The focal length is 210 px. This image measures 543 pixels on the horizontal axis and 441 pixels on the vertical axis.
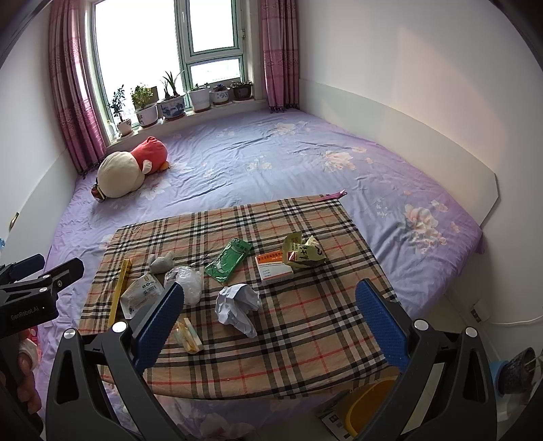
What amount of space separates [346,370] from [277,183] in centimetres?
85.7

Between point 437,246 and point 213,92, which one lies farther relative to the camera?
point 213,92

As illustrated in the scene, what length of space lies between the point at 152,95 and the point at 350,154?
1656mm

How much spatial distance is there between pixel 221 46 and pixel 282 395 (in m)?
2.18

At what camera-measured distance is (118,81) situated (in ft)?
3.64

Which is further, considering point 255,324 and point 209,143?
point 209,143

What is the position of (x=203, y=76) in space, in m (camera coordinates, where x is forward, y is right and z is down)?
(1.489, -0.622, -1.343)

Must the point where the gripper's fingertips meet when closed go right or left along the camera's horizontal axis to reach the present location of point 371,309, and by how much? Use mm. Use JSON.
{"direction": "right", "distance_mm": 50}

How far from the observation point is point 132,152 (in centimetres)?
101.1

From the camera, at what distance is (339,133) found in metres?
1.36

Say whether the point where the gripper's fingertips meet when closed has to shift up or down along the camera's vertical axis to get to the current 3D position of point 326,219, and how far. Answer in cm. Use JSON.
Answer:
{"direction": "up", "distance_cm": 4.4}

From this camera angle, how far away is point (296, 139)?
1.35 m

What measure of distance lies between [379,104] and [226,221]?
1.22 metres

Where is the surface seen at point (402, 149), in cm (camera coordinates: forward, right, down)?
(101.4, 78.6, -44.3)

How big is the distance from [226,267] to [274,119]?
5.262 feet

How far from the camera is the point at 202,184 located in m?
1.01

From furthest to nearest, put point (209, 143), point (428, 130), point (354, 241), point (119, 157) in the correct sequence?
point (209, 143) > point (119, 157) > point (428, 130) > point (354, 241)

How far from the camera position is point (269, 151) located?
1231 mm

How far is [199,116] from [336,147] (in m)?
1.18

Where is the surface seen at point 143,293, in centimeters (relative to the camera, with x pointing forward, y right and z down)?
(28.8, -21.4, 11.8)

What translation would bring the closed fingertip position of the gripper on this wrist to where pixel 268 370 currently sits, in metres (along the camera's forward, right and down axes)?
(0.084, -0.005, 0.147)

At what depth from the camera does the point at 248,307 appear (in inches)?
10.37

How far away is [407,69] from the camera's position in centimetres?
72.2

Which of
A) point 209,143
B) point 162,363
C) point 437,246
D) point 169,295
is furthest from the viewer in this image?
point 209,143

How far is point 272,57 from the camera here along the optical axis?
1.37 m

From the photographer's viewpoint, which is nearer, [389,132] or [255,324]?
[255,324]

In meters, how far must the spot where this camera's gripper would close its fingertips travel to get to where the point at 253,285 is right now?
0.20
